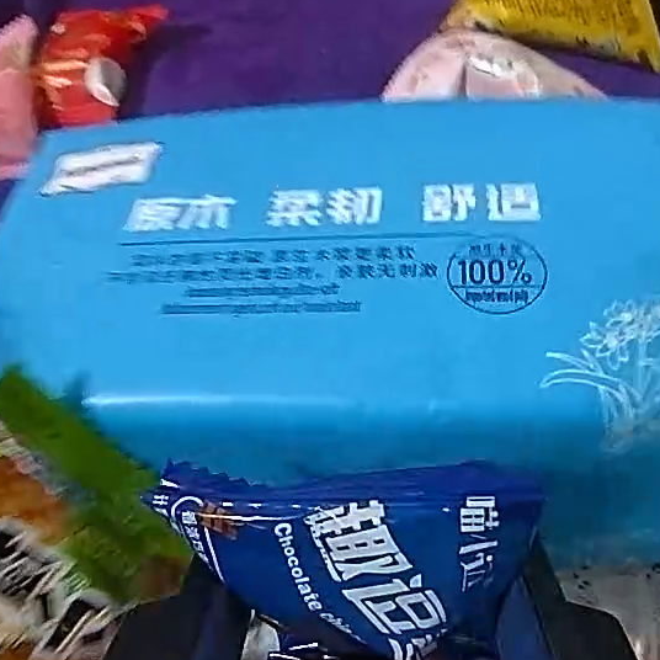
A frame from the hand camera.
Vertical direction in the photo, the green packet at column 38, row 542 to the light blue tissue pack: up.
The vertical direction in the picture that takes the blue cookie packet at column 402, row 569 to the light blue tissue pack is up.
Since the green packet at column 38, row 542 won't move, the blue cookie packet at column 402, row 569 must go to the left in the image to meet it.
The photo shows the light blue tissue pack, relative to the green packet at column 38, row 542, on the right.
